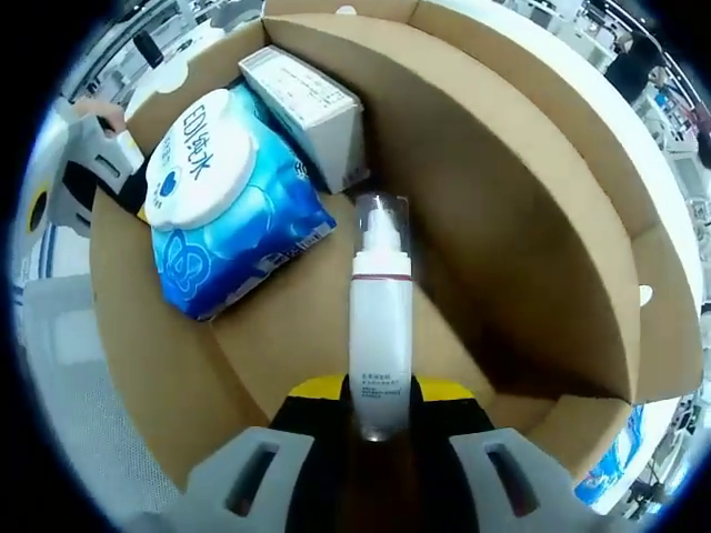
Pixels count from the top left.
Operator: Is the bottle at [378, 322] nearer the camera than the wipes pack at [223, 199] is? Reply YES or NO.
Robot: NO.
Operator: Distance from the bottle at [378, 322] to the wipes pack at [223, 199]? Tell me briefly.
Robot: 8.3 cm
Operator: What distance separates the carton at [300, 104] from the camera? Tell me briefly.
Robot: 7.7 cm or so.
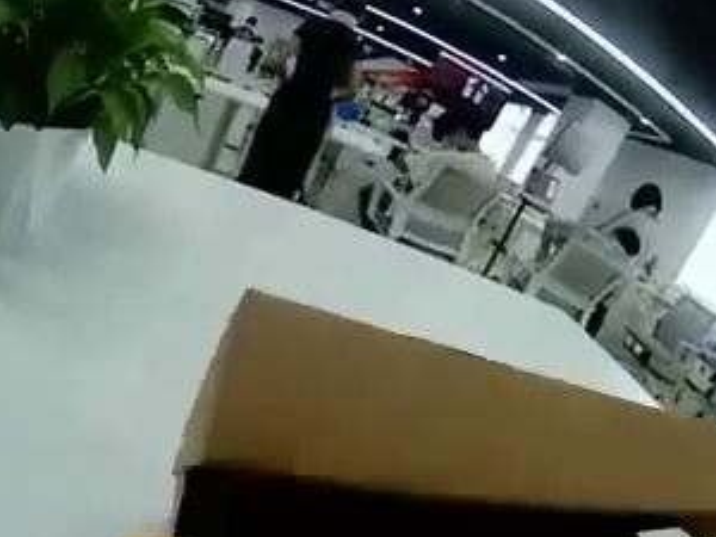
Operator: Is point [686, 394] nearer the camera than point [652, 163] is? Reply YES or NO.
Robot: YES.
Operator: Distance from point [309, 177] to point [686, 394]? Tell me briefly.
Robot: 376.1 cm
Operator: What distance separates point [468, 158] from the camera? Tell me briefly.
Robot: 243.0 cm or so.
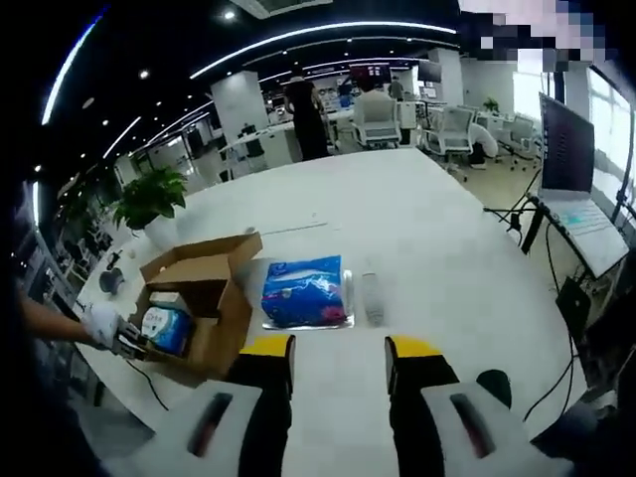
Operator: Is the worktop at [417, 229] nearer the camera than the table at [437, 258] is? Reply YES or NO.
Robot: NO.
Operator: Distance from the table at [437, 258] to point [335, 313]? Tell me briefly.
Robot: 23.3 cm
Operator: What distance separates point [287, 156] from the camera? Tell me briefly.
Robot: 301.6 cm or so.
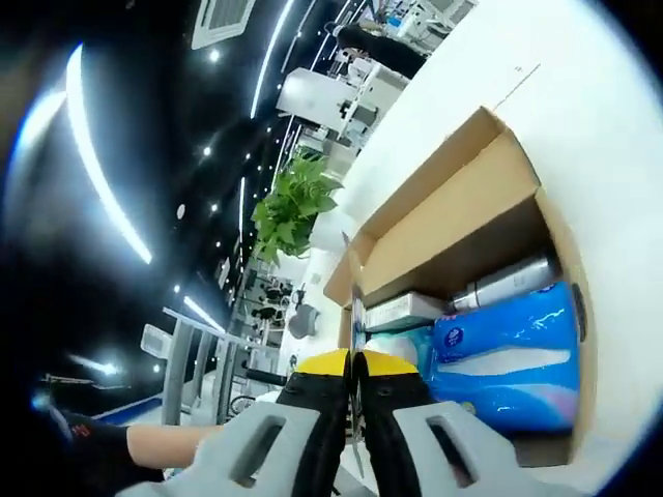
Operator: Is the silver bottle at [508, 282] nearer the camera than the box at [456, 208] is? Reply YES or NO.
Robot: YES.
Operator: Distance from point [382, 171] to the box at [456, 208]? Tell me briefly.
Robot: 48.0 cm
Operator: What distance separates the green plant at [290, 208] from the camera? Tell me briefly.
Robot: 61.2 cm or so.
